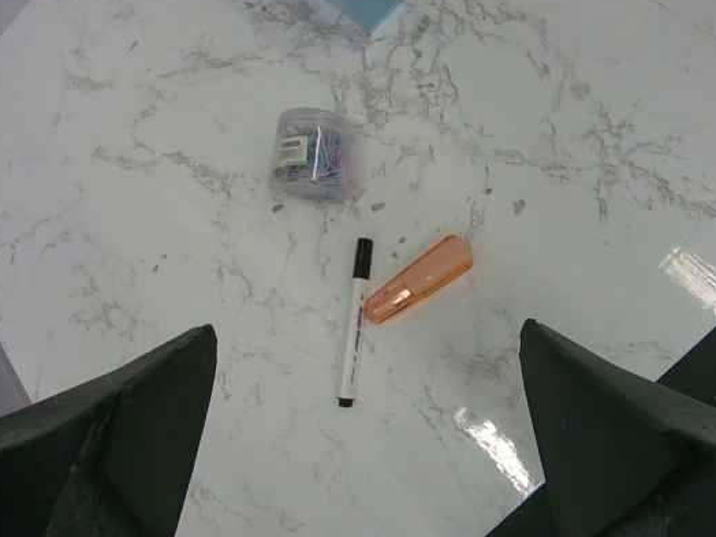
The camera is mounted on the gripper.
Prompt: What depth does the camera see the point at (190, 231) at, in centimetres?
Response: around 46.4 cm

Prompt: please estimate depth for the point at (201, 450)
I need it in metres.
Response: around 0.422 m

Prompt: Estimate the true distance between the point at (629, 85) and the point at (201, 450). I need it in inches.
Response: around 16.3 in

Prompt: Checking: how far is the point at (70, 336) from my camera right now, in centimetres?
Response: around 48.9 cm

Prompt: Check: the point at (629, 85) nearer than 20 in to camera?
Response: yes

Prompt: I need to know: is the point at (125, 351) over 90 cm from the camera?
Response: no

